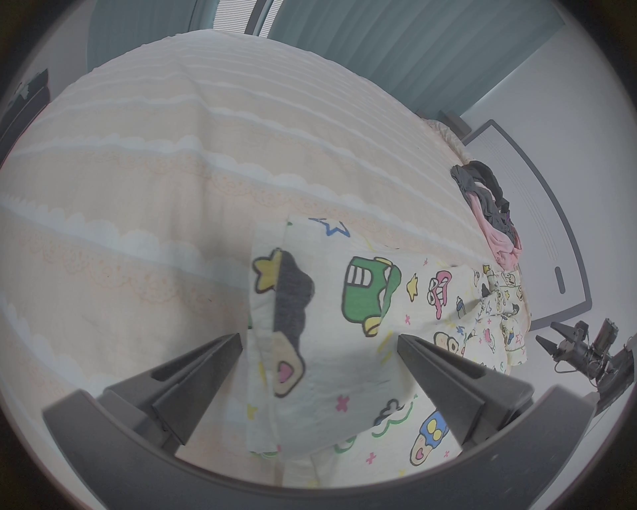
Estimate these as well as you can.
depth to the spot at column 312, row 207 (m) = 0.123
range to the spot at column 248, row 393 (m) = 0.063
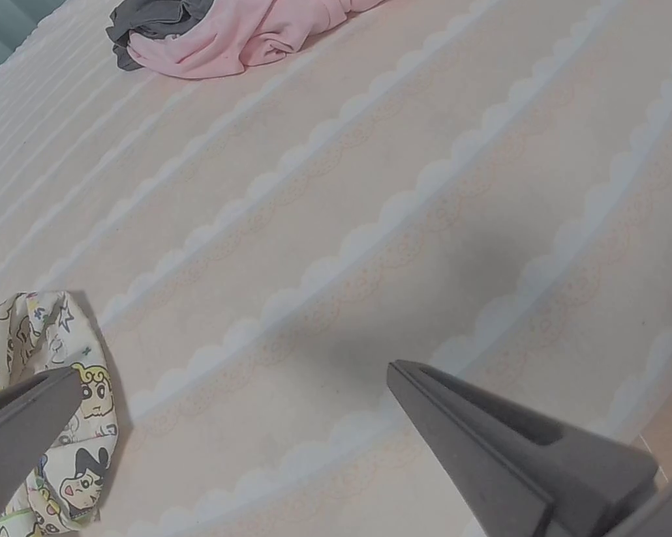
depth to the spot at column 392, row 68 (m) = 0.228
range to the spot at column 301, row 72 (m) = 0.247
